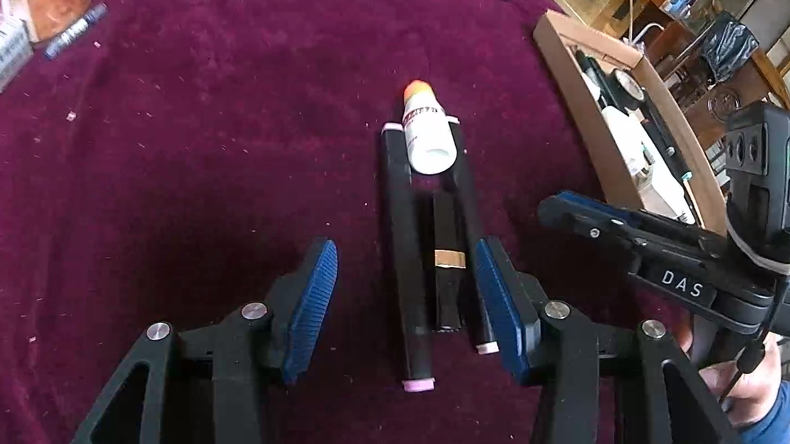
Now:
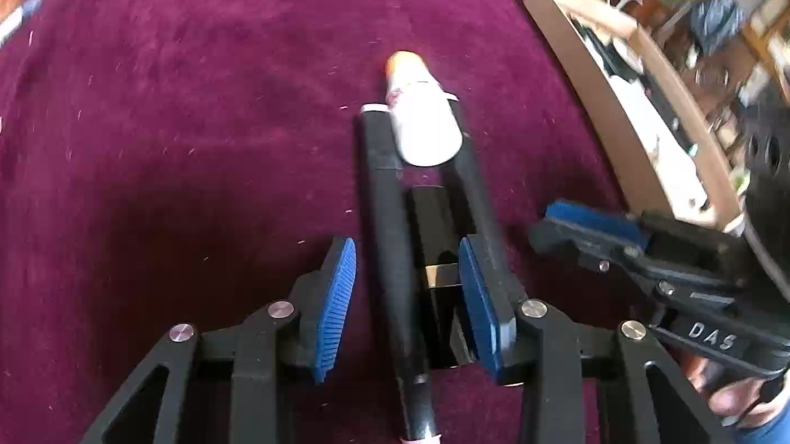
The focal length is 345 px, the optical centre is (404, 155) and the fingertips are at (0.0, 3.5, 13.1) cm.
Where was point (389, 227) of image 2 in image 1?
[400, 220]
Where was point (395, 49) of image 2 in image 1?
[412, 78]
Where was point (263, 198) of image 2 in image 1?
[302, 193]
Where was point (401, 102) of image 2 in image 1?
[412, 123]
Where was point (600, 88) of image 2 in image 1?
[593, 117]
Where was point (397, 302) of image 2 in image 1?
[405, 276]
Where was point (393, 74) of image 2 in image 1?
[409, 100]
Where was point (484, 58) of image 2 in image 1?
[490, 87]
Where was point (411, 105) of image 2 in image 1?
[420, 126]
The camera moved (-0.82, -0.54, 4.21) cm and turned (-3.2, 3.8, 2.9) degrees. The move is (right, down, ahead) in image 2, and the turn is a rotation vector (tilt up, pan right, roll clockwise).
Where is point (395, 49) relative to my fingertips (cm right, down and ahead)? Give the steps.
Match in image 1: (412, 78)
Lens distortion: small
Without the rotation = (412, 78) rotated by (3.2, -3.8, -2.9) degrees = (385, 58)
Shift in x = 385 - 395 = -10 px
Pixels from centre = 385 - 404 = -19 px
Depth = (focal length * move right - pixels from centre * move ahead) / shift = (345 * (-0.82) - (-19) * 4.21) / (-10) = (-282.9 - (-79.99)) / (-10) = -202.91 / (-10) = 20.3 cm
Right of the camera ~ -0.5 cm
Down from the camera ~ -6.5 cm
From the fingertips = (right, down, depth) - fingertips = (-0.5, -6.5, 20.3) - (0.0, 3.5, 13.1) = (-0.5, -10.0, 7.2) cm
Between the fingers? no
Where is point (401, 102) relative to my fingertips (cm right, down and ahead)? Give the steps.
Match in image 1: (412, 123)
Lens distortion: small
Without the rotation = (412, 123) rotated by (3.2, -3.8, -2.9) degrees = (387, 104)
Shift in x = 387 - 401 = -14 px
Pixels from centre = 387 - 404 = -17 px
Depth = (focal length * move right - pixels from centre * move ahead) / shift = (345 * (-0.82) - (-17) * 4.21) / (-14) = (-282.9 - (-71.57)) / (-14) = -211.33 / (-14) = 15.1 cm
Right of the camera = (x - centre x) * depth / focal length = (401 - 404) * 15.1 / 345 = -0.1 cm
Down from the camera = (y - centre y) * depth / focal length = (102 - 155) * 15.1 / 345 = -2.3 cm
From the fingertips = (right, down, depth) - fingertips = (-0.1, -2.3, 15.1) - (0.0, 3.5, 13.1) = (-0.1, -5.8, 2.0) cm
Between the fingers? no
